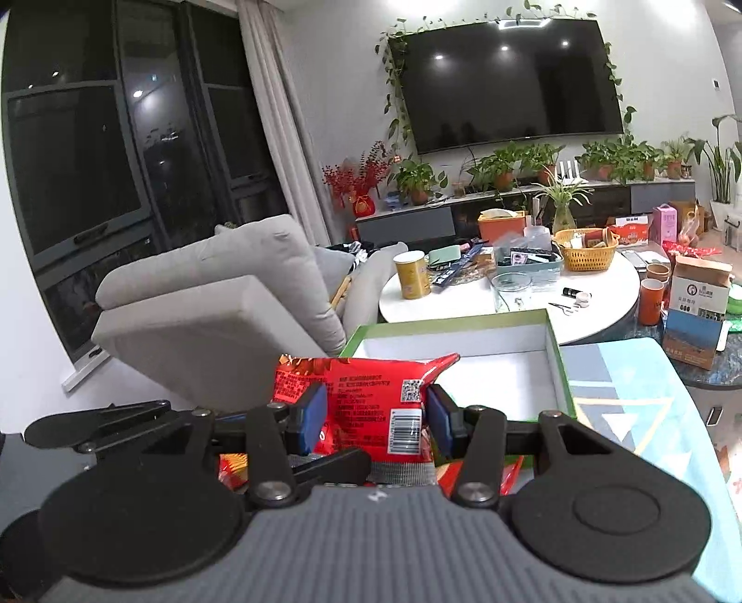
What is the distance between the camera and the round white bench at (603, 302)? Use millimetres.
It's about 676 millimetres away.
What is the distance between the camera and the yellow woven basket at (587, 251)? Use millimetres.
It's about 780 millimetres away.
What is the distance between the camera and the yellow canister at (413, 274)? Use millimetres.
It's about 927 millimetres away.
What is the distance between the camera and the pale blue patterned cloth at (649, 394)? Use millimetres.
It's about 300 millimetres away.
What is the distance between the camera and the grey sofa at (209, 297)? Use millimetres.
It's about 532 millimetres away.
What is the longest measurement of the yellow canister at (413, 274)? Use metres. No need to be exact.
Looks like 0.13 metres.
